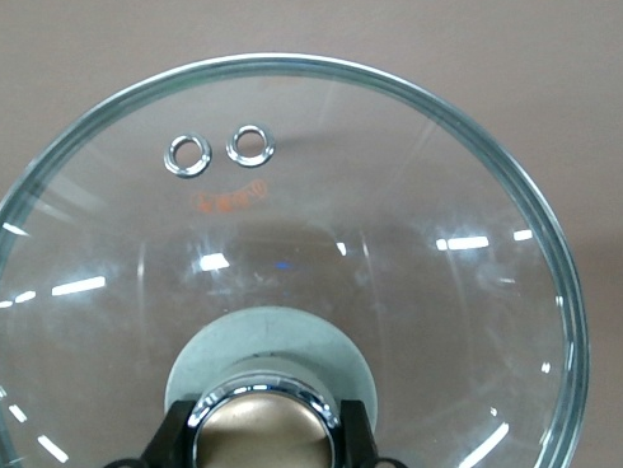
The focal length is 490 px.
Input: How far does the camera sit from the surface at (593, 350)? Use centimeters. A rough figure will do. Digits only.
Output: 33
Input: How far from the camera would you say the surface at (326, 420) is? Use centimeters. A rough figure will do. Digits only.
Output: 14
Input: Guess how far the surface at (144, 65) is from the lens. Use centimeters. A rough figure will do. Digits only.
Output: 29
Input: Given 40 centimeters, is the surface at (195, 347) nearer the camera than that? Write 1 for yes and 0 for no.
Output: 1
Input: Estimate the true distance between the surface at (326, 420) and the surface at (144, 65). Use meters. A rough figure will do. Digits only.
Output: 0.24
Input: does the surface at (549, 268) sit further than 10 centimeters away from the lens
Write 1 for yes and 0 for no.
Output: 1
